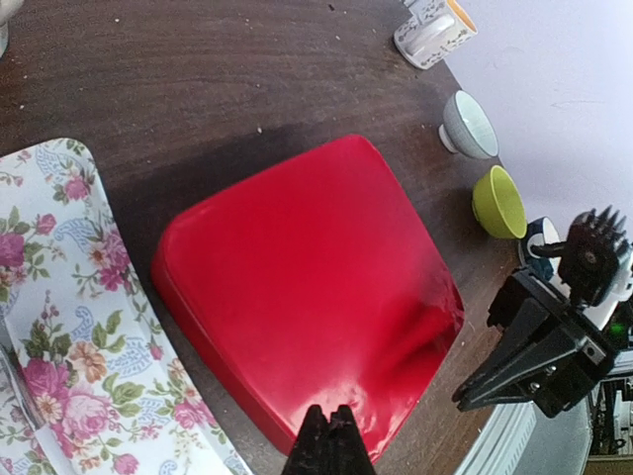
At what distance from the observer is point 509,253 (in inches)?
19.70

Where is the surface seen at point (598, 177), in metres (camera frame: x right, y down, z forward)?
(0.554, -0.141, 0.507)

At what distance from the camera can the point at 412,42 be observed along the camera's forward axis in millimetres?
441

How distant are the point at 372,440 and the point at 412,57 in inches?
20.72

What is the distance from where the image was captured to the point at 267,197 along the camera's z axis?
0.597 feet

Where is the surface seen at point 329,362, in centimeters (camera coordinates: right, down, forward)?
(0.3, 6.3, 17.5)

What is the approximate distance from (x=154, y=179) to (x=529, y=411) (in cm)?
58.9

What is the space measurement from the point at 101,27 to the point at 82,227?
189 millimetres

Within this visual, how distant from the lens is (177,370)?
0.571 ft

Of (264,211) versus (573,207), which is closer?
(264,211)

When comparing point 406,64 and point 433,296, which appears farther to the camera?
point 406,64

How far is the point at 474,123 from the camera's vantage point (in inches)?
18.40

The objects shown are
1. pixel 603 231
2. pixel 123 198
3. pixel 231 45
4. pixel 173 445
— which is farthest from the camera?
pixel 231 45

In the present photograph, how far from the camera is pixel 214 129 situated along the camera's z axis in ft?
0.813

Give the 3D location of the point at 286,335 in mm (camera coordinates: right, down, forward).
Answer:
(-20, 45, 166)

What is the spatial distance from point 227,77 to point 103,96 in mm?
114

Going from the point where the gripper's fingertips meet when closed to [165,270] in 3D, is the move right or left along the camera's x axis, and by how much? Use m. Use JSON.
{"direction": "left", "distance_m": 0.075}

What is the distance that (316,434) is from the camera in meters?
0.075

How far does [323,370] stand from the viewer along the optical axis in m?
0.172

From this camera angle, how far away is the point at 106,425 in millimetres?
148

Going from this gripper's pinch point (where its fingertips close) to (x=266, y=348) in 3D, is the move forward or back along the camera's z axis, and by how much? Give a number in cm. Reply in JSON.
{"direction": "forward", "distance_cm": 6.5}

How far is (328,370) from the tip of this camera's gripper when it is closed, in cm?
8.2

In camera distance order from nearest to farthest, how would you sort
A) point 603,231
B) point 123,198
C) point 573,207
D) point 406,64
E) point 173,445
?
point 603,231 < point 173,445 < point 123,198 < point 406,64 < point 573,207

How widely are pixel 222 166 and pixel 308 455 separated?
0.222m

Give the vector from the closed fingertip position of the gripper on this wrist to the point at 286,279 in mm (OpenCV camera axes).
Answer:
(-22, -36, 82)

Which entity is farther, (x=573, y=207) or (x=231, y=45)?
(x=573, y=207)

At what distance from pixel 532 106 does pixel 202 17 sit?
630mm
